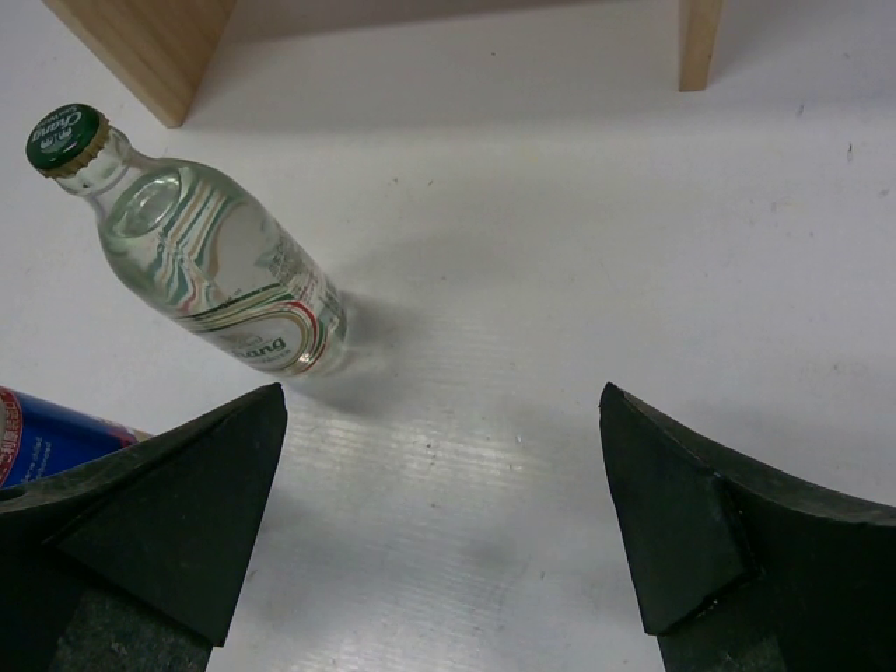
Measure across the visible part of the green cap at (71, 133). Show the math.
Real span ≈ 2.6 cm
Edge pixels: (37, 168), (96, 110)
Span in the image = sqrt((96 - 37)^2 + (168 - 110)^2) = 83 px
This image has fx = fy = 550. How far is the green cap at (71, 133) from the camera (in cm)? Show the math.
Distance = focal length * real span / span in the image = 550 * 2.6 / 83 = 17.2 cm
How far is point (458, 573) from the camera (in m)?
0.253
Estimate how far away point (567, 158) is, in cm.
32.9
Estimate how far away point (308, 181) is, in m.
0.375
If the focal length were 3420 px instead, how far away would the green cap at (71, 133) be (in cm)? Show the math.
Distance = focal length * real span / span in the image = 3420 * 2.6 / 83 = 107.1 cm
